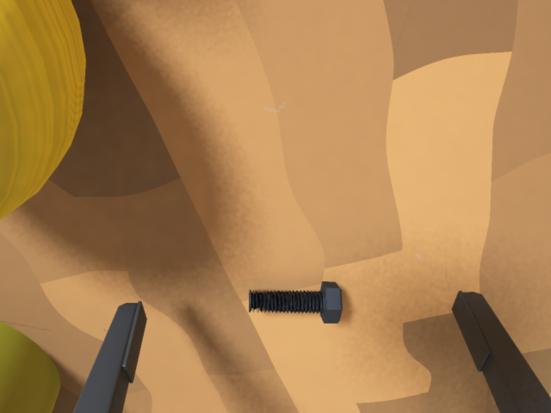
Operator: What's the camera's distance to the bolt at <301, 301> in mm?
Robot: 149
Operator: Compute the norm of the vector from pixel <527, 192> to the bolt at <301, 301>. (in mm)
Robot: 78
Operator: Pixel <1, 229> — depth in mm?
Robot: 135
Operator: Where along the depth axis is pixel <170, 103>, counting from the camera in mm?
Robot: 112
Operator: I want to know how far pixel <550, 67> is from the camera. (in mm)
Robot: 112
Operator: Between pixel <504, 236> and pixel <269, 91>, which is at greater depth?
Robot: pixel <504, 236>
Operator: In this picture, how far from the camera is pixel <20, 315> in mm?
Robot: 159
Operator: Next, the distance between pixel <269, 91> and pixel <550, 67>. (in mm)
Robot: 70
